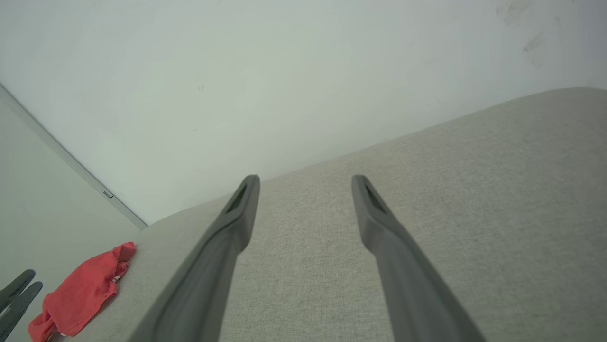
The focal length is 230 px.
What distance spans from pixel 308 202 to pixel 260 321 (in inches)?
7.23

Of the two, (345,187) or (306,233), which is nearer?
(306,233)

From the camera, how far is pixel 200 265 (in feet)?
0.21

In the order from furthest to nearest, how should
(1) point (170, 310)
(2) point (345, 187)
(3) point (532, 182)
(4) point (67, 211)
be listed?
(4) point (67, 211), (2) point (345, 187), (3) point (532, 182), (1) point (170, 310)

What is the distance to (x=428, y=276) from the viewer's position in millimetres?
61

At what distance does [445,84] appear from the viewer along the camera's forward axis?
1.756 feet

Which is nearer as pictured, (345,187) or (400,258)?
(400,258)

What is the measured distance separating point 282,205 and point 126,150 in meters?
0.71

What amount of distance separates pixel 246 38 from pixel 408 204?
0.52 meters

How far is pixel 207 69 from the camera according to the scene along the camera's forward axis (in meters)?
0.61

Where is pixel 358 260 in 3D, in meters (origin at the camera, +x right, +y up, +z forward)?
(0.062, -0.101, 0.251)

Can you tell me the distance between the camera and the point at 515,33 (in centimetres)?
46.1

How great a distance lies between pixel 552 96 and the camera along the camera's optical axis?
1.131 ft

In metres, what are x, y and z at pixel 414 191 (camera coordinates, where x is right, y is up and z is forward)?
(0.144, -0.030, 0.297)

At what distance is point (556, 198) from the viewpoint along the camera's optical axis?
0.690 ft

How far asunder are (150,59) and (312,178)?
22.09 inches

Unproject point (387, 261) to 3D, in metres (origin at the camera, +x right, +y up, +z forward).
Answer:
(0.026, -0.029, 0.071)

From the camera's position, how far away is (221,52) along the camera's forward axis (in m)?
0.58

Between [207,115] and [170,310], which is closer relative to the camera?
[170,310]

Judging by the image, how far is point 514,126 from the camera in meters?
0.32

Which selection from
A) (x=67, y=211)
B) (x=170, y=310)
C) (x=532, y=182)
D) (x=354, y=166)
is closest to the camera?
(x=170, y=310)

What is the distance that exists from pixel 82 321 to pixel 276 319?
42.6 cm

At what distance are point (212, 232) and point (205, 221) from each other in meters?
0.47
